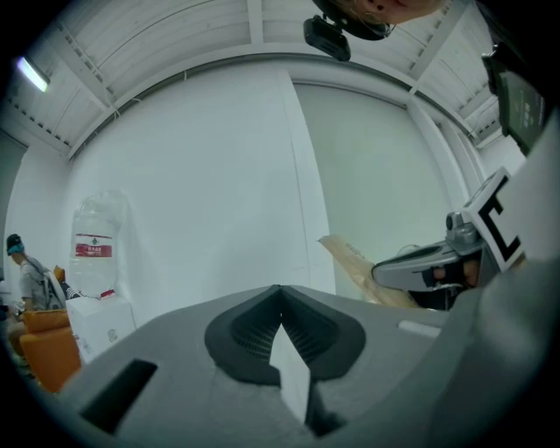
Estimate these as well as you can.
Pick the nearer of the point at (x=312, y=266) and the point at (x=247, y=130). the point at (x=312, y=266)
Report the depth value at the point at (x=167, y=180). around 51.3 centimetres
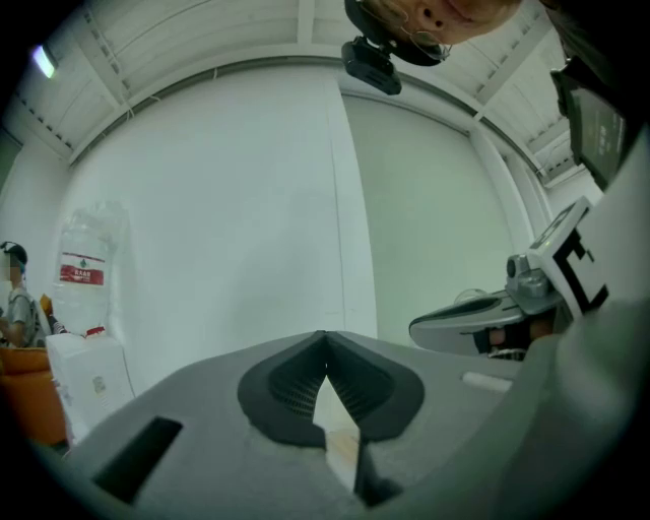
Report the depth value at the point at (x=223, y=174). around 45.8 centimetres
